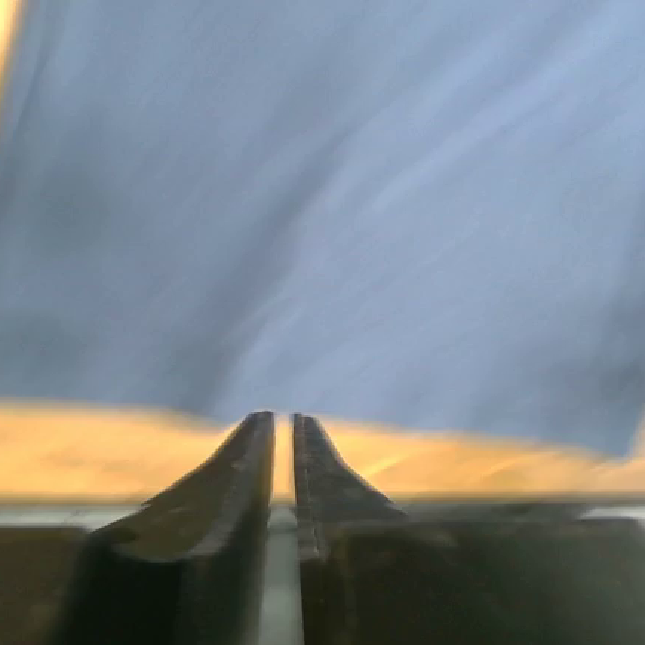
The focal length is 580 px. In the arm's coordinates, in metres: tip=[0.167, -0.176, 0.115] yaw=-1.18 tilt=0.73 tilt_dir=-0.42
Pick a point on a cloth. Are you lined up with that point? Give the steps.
Cloth: pixel (421, 214)
Where the gripper would land, going straight down: (145, 314)
Gap right in the picture: about 0.143 m
Gap up in the picture: about 0.027 m
Picture right, in the arm's axes = (cos(yaw), sin(yaw)) = (cos(-1.18), sin(-1.18)) = (0.381, -0.925)
Picture up, in the arm's axes = (-sin(yaw), cos(yaw)) = (0.925, 0.381)
Move = gap right * picture right + gap up * picture up = 0.143 * (0.381, -0.925) + 0.027 * (0.925, 0.381) = (0.079, -0.122) m
Goal = tip + move = (0.167, -0.176) + (0.079, -0.122) = (0.246, -0.298) m
Distance to move = sqrt(0.079^2 + (-0.122)^2) = 0.145 m
Lined up (within 0.02 m)? 0.145 >= 0.02, so no
